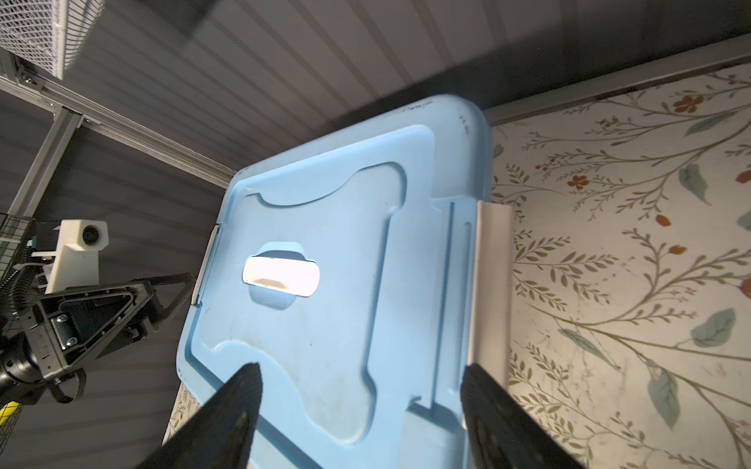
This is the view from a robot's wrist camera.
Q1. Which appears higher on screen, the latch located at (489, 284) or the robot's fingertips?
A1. the latch located at (489, 284)

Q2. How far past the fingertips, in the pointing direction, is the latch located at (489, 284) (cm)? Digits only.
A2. 3.8

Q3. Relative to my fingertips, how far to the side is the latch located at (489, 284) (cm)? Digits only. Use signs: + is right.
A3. 6.3

